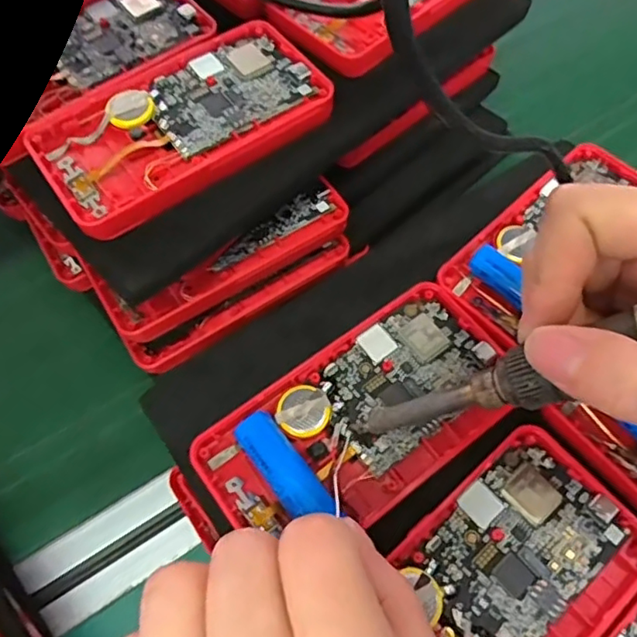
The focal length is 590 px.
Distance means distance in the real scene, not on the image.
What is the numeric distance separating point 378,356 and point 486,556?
0.266ft

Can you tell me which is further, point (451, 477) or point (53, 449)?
point (53, 449)

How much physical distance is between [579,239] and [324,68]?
0.531 ft

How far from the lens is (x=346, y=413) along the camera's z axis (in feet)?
0.734

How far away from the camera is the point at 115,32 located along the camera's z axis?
0.899ft

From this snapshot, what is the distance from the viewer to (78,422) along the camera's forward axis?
1.030 feet

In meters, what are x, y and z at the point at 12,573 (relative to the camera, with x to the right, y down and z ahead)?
(-0.142, 0.118, 0.274)

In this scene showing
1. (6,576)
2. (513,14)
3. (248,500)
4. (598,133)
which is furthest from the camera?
(598,133)

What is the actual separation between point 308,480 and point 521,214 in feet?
0.504

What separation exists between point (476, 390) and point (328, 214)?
0.436ft

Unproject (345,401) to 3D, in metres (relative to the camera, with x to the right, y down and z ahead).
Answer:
(0.010, 0.032, 0.226)

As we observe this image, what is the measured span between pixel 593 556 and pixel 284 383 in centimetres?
12.3

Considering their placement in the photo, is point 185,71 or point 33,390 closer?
point 185,71

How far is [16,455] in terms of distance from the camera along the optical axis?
307mm

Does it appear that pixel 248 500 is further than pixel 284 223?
No

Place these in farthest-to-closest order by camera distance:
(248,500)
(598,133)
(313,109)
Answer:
1. (598,133)
2. (313,109)
3. (248,500)

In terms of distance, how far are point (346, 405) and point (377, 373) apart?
18 millimetres

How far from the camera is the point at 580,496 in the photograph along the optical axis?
21.0 centimetres

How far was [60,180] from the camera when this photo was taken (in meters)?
0.234

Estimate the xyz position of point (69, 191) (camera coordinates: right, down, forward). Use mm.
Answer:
(-99, -51, 234)

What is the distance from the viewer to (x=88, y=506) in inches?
11.43

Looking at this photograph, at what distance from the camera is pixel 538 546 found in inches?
7.97

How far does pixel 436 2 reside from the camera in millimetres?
281
